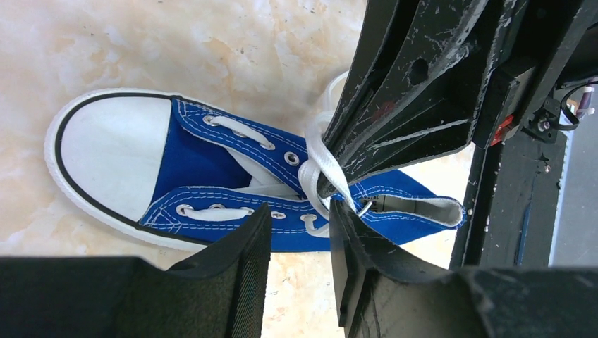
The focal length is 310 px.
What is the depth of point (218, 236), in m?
0.18
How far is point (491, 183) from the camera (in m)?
0.34
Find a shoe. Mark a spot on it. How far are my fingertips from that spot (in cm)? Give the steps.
Where the fingertips would meet: pixel (303, 208), depth ≈ 14.9 cm
Shoe: pixel (168, 167), depth ≈ 16.4 cm
Forward = object depth - fingertip depth = 16.4 - 14.9 = 1.5 cm
Right of the fingertips ≈ -7.3 cm
Down from the fingertips ≈ -2.0 cm
Distance = √(forward² + right² + down²) = √(1.5² + (-7.3)² + (-2.0)²) = 7.7 cm
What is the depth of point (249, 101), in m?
0.23
